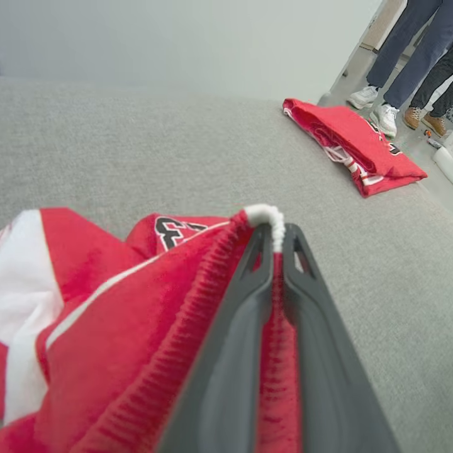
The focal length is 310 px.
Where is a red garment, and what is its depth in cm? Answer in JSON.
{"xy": [356, 145], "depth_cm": 39.7}
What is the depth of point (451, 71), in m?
2.094
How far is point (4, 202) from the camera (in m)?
0.179
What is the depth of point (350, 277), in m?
0.270
